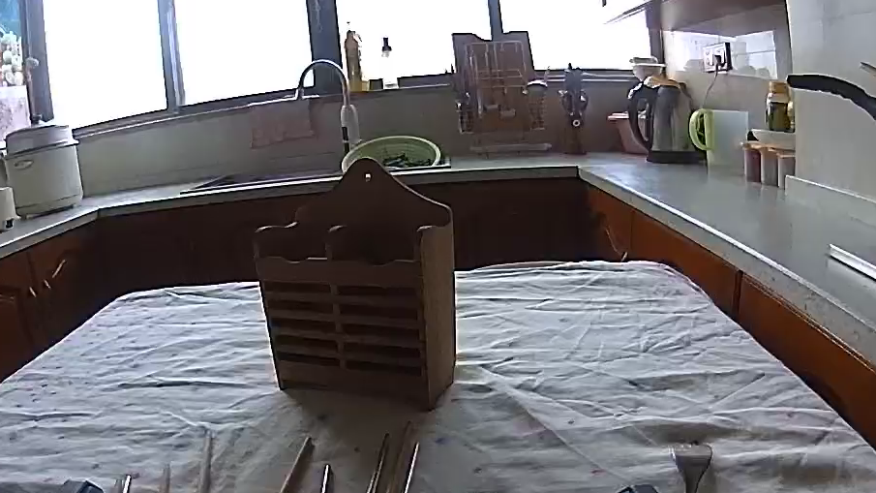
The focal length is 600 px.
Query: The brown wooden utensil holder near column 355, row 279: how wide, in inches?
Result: 6.2 in
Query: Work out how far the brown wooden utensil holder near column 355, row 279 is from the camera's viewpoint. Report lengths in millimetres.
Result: 450 mm
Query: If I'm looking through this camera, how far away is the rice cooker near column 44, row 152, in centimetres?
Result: 175.1 cm
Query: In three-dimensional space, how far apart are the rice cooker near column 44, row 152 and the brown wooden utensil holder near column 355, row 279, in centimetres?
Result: 174.1 cm
